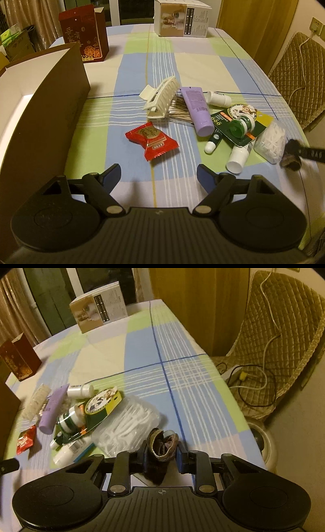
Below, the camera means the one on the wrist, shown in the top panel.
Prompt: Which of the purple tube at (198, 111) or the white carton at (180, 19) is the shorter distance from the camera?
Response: the purple tube

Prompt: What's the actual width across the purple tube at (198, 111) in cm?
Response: 3.2 centimetres

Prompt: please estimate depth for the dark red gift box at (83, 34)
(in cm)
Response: 29.3 centimetres

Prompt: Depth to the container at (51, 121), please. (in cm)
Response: 17.0 centimetres

